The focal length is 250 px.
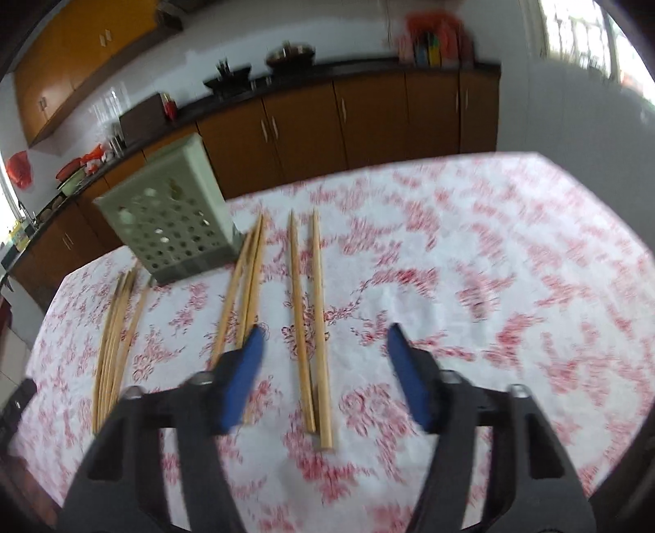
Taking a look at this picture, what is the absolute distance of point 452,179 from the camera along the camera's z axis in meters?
0.322

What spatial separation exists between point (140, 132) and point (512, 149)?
8.550 ft

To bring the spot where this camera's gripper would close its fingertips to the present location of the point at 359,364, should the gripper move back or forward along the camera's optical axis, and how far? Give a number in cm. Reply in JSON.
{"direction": "forward", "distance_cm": 3.6}

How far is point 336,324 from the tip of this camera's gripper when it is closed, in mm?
64

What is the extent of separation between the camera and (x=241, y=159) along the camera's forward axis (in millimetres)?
1210

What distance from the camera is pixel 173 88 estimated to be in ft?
3.892

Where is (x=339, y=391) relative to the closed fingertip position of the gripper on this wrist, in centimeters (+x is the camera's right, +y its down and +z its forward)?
(0.8, 4.6, 2.4)

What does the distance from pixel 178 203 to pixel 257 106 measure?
1125 millimetres

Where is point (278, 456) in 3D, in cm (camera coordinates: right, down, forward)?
(-3.1, 12.1, 12.6)

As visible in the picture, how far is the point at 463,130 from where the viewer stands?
1.247 meters

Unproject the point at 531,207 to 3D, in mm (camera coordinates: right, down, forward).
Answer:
(278, -81, 250)

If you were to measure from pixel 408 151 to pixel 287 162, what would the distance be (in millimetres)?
714

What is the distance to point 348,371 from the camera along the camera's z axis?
0.163 metres

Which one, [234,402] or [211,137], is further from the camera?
[211,137]

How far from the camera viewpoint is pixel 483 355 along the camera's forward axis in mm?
147

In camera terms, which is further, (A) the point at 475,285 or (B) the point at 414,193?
(B) the point at 414,193

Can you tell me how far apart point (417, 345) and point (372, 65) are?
70.62 inches

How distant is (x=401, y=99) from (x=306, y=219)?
49.05 inches

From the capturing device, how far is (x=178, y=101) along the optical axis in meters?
1.259

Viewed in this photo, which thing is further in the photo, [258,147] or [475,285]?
[258,147]

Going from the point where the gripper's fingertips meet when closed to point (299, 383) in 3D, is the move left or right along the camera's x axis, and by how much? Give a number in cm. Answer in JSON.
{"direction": "left", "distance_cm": 1.9}

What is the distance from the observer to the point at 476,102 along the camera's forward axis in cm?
110.8

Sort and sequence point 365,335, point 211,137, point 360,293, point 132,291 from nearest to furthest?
point 365,335 < point 360,293 < point 132,291 < point 211,137

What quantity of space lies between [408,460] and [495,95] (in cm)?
188.8

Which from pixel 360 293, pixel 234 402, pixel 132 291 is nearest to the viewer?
pixel 234 402

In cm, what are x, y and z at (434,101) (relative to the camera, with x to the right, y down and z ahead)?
(61.7, -94.7, 111.2)

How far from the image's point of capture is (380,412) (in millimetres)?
138
